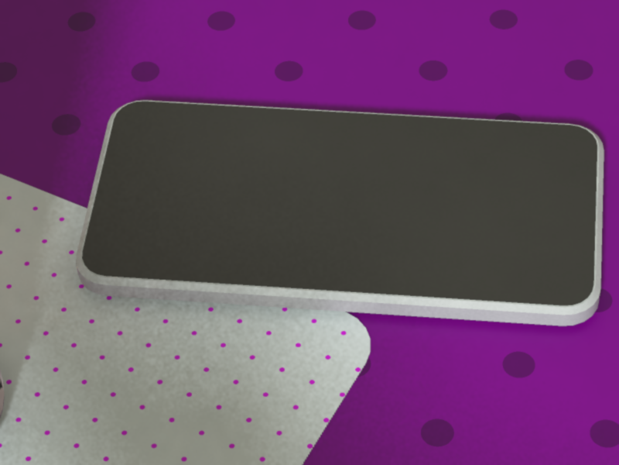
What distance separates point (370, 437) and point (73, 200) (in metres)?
0.12

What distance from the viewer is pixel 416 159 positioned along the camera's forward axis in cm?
58.0

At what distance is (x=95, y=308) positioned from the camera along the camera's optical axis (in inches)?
22.03

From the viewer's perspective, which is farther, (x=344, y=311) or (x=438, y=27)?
(x=438, y=27)

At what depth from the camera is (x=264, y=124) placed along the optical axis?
59.1 centimetres

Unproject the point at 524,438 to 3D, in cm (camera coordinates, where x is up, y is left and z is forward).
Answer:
(-5.5, -5.7, 52.7)

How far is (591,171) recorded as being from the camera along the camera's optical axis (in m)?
0.57

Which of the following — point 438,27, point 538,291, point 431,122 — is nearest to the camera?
point 538,291

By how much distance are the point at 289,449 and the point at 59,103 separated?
148 mm

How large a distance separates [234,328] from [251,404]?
0.03 meters

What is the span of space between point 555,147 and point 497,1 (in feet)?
0.24

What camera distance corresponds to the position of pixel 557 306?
544mm

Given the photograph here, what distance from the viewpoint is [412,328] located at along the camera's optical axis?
0.55m

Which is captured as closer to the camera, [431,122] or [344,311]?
[344,311]

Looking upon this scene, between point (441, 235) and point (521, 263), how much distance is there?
0.080ft

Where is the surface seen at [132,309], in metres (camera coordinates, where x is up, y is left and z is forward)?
(-0.022, 0.050, 0.559)

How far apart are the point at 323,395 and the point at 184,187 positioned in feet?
0.26

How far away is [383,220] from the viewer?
0.57 m

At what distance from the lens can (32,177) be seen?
59.3cm

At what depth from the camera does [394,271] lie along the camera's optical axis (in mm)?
553

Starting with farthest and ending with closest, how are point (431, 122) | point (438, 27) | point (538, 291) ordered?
point (438, 27) → point (431, 122) → point (538, 291)

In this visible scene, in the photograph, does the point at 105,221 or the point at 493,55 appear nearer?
the point at 105,221

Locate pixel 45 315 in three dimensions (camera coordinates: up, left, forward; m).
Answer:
(-0.023, 0.075, 0.559)
